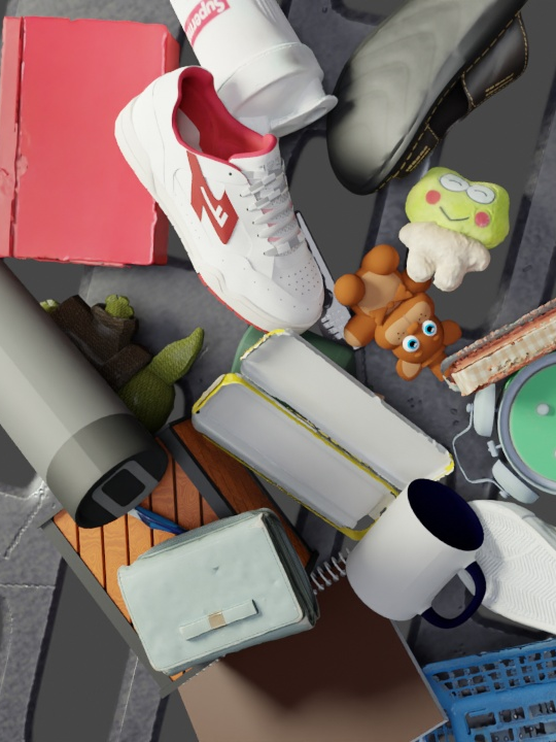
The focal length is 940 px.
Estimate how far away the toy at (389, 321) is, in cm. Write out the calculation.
Opposite edges: (337, 279), (443, 379)
Actual size ≈ 12.7 cm
Apparent size = sqrt((443 - 337)^2 + (379 - 279)^2) = 146 px
Depth = focal length * actual size / apparent size = 940 * 12.7 / 146 = 81.8 cm
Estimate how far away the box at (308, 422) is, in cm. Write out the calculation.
Opposite edges: (258, 341), (441, 480)
Actual size ≈ 19.5 cm
Apparent size = sqrt((441 - 258)^2 + (480 - 341)^2) = 230 px
Depth = focal length * actual size / apparent size = 940 * 19.5 / 230 = 79.7 cm
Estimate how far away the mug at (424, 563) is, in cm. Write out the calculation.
Opposite edges: (430, 479), (431, 623)
Actual size ≈ 12.2 cm
Apparent size = sqrt((431 - 430)^2 + (623 - 479)^2) = 144 px
Depth = focal length * actual size / apparent size = 940 * 12.2 / 144 = 79.6 cm
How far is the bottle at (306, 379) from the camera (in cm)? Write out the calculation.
Opposite edges: (254, 343), (374, 422)
Actual size ≈ 12.5 cm
Apparent size = sqrt((374 - 254)^2 + (422 - 343)^2) = 144 px
Depth = focal length * actual size / apparent size = 940 * 12.5 / 144 = 81.6 cm
